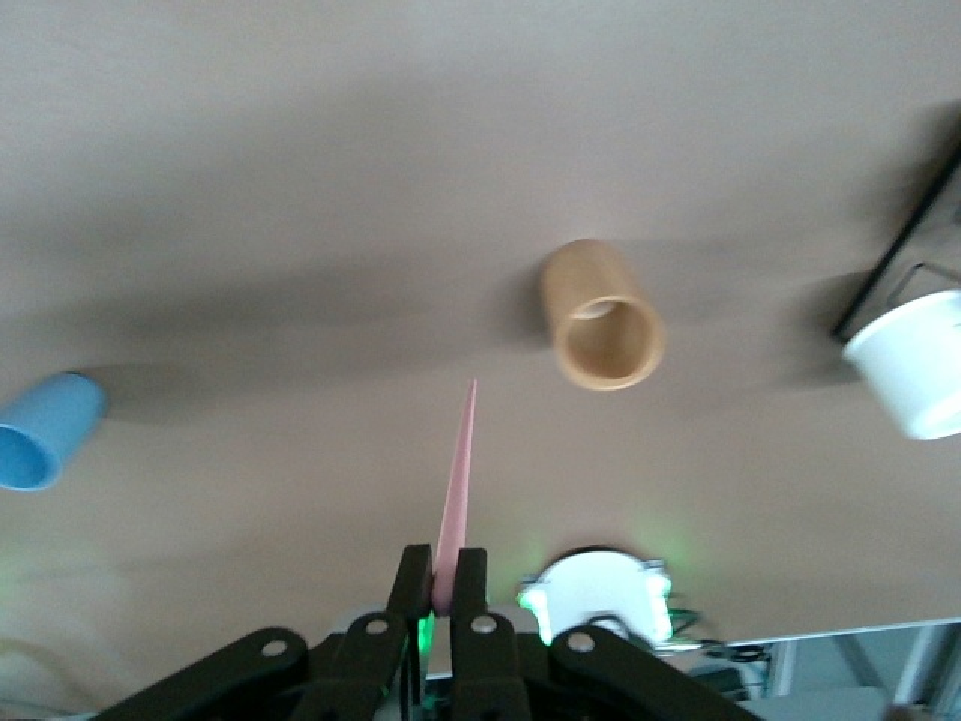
**Question:** In this image, is the holder at column 607, row 317 narrower than 1.8 in? Reply YES or NO.
**Answer:** NO

**Question:** depth check: the chopstick at column 458, row 481 vs the blue cup at column 47, row 431, which is farther
**Answer:** The blue cup is the farther one.

**Question:** Can you measure the blue cup at column 47, row 431 to the white cup at column 916, row 365? Round it.
**Answer:** Straight line: 29 in.

